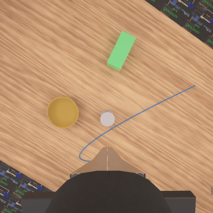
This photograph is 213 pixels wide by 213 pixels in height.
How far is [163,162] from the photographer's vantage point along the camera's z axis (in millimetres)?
415

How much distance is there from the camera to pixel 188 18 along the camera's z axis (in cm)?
116.0

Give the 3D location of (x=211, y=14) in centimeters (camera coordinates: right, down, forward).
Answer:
(89.1, -77.9, 116.0)

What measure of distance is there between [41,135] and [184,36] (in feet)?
1.625

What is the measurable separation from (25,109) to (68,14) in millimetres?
291

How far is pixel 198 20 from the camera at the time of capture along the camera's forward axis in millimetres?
1163

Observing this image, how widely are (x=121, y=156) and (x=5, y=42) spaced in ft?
1.519

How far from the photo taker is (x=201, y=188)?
1.392ft

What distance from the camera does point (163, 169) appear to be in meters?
0.417

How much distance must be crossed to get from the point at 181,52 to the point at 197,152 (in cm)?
29.9

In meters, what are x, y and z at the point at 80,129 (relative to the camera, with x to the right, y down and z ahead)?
(-0.079, 0.067, 0.401)

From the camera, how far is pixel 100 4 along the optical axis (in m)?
0.368

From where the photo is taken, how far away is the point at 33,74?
0.384m

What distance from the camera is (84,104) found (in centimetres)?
39.4

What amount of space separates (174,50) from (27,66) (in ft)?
1.363

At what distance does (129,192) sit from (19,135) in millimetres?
442

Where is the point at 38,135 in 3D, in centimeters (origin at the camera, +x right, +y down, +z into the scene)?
(-20.4, 8.7, 40.1)

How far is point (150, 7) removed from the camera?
1.217ft
